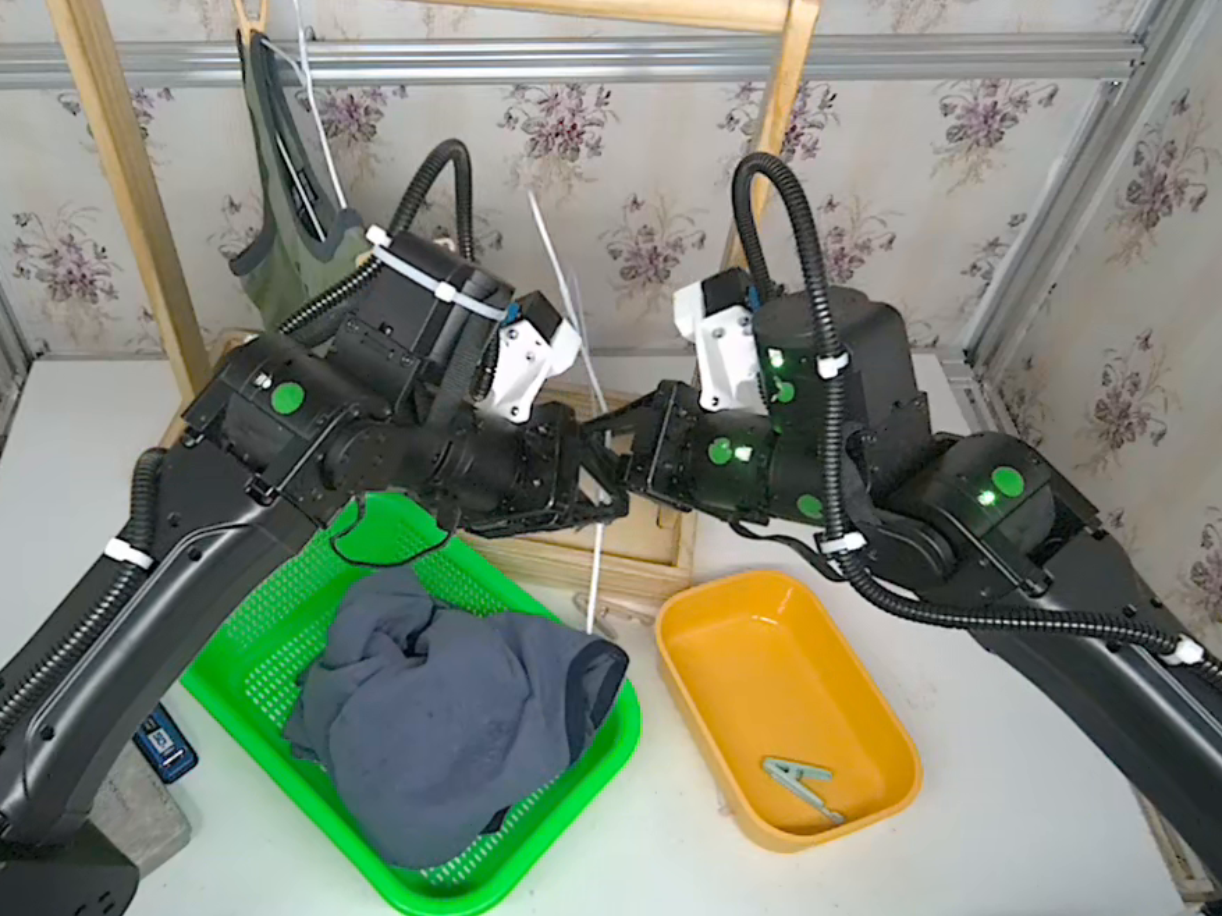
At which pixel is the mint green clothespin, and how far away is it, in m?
(794, 774), 0.885 m
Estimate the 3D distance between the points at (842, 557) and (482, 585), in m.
0.48
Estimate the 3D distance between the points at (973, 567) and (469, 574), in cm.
55.1
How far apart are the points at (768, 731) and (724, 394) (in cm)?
47.8
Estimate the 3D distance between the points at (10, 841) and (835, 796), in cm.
70.4
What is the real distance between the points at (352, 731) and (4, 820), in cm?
42.7
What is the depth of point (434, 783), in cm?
81.1
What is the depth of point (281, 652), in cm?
97.4
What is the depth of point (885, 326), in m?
0.48
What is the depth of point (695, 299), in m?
0.62
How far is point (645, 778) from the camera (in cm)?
90.9
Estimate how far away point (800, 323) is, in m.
0.47
